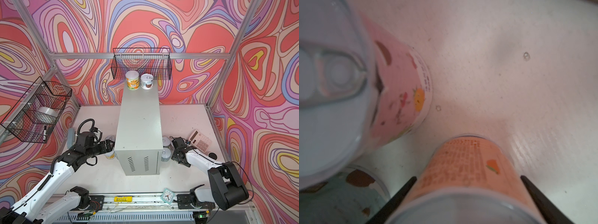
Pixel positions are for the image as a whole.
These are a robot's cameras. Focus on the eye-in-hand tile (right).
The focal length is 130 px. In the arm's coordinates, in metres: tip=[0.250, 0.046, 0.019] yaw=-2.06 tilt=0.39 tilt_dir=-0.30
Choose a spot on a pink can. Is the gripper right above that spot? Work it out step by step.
Pink can: pixel (402, 93)
Going straight down, the gripper lands at: (465, 173)
Offset right in the image ≈ -0.027 m
Offset up in the image ≈ 0.061 m
Image right, in the arm's axes = (cos(yaw), sin(yaw)) = (cos(-2.06), sin(-2.06)) = (-0.470, -0.883)
Image up, in the arm's axes = (-sin(yaw), cos(yaw)) = (0.883, -0.470)
Move = offset right * image right + offset up * image up = -0.027 * (-0.470, -0.883) + 0.061 * (0.883, -0.470) = (0.067, -0.005) m
New position = tip + move = (0.250, 0.046) + (0.067, -0.005) = (0.317, 0.041) m
Length of the move = sqrt(0.067^2 + (-0.005)^2) = 0.067 m
Lined up (within 0.02 m)? 0.067 >= 0.02, so no
